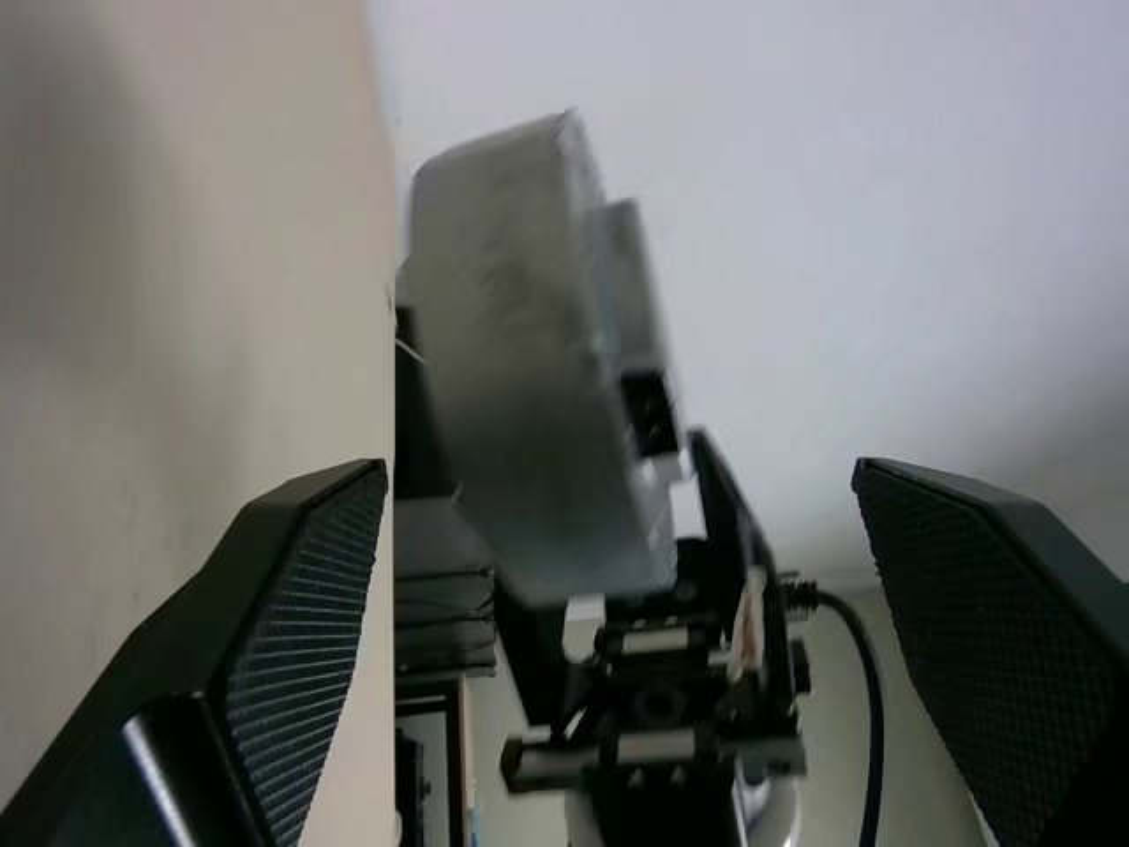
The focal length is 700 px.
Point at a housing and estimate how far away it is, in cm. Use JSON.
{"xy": [530, 380], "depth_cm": 9.1}
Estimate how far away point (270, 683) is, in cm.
6.4
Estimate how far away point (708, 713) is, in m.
0.172
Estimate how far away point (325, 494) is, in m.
0.083
